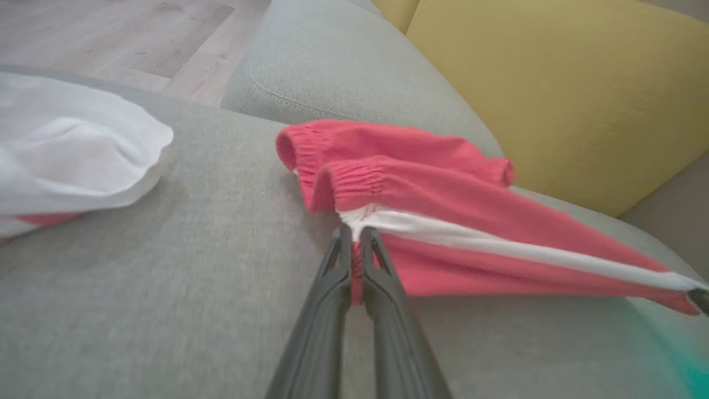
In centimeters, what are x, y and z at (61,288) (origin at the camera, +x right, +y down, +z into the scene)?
(-12.3, 3.2, 10.6)

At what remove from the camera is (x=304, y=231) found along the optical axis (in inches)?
6.74

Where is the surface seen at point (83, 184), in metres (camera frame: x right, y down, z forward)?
(-0.123, -0.012, 0.117)

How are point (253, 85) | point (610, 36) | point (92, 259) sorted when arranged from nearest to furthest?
point (92, 259), point (253, 85), point (610, 36)

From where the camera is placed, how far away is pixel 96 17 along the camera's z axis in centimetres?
103.6

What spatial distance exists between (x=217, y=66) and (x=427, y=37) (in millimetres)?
866

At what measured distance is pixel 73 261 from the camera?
115 millimetres

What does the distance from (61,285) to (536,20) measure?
2.921 feet

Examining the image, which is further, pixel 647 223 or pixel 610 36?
pixel 647 223

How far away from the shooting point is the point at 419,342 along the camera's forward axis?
6.1cm

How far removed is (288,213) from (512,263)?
0.133 metres

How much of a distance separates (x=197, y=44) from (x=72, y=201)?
4.652 feet

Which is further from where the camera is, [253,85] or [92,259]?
[253,85]

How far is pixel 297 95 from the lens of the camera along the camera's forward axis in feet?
1.326

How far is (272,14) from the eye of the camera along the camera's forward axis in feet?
2.198

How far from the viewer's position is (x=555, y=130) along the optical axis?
52.9 cm

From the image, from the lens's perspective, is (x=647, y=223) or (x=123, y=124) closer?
(x=123, y=124)

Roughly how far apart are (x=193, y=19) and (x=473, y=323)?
1.855 m

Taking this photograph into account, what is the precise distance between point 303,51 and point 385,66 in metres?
0.179

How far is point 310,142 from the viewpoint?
0.587 ft

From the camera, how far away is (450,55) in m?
0.901

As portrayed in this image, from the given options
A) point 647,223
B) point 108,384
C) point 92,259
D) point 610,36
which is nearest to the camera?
point 108,384

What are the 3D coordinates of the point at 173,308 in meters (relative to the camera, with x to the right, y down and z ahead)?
(-0.079, 0.043, 0.116)
